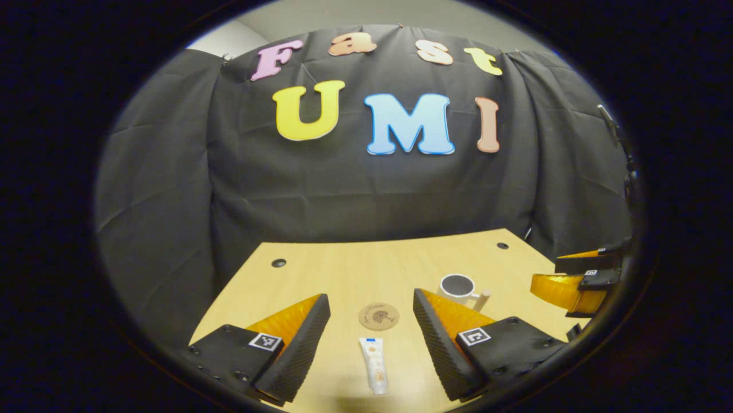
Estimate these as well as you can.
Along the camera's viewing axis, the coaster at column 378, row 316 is 36.0 cm out.
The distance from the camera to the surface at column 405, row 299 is 41.4 cm.
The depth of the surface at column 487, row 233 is 74.0 cm.
